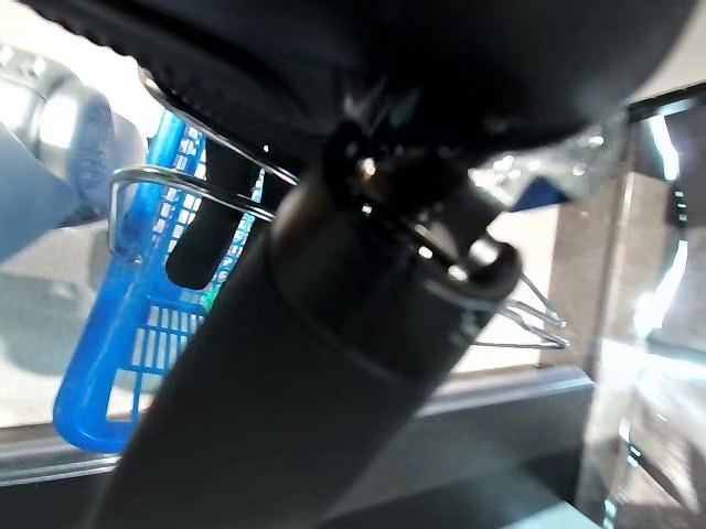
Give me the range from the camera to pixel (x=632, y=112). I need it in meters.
0.607 meters.
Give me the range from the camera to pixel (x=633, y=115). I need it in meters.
0.608 meters.
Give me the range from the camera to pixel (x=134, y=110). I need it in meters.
0.417 meters.
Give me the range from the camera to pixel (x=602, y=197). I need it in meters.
0.636 meters.
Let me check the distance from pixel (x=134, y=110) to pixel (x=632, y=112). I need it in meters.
0.828 meters.
